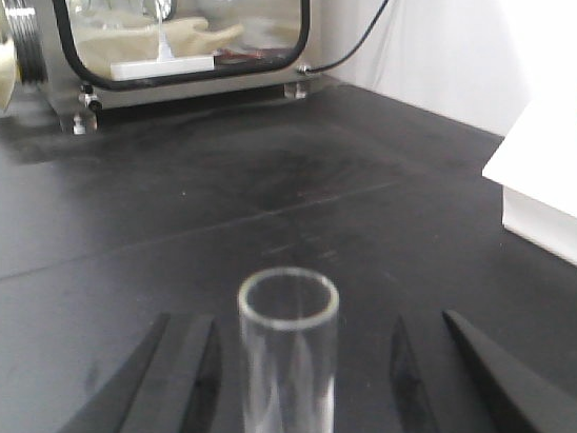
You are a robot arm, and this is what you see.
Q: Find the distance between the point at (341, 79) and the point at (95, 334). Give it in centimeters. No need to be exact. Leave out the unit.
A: 82
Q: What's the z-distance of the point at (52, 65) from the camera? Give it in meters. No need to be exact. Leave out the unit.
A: 0.73
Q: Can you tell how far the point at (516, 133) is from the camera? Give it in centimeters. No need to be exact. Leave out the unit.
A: 47
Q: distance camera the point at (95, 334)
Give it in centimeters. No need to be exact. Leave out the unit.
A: 40
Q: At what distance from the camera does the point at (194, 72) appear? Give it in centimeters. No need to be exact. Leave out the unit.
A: 85
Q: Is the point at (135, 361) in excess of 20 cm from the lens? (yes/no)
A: No
